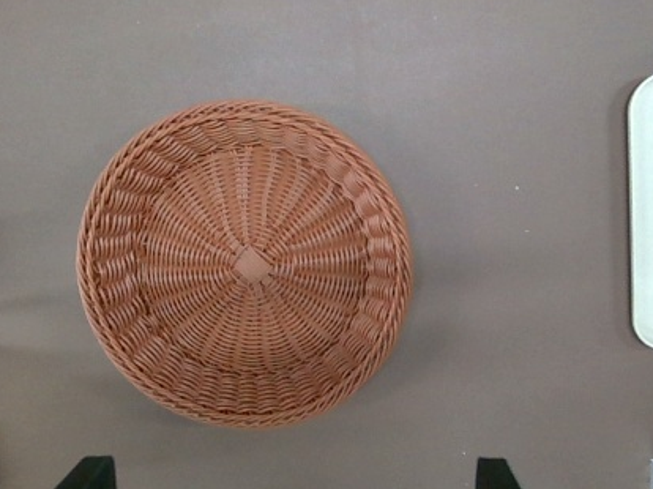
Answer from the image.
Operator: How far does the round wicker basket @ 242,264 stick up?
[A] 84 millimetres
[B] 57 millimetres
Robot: [B]
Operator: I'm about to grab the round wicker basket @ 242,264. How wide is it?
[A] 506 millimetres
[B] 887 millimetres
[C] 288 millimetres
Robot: [C]
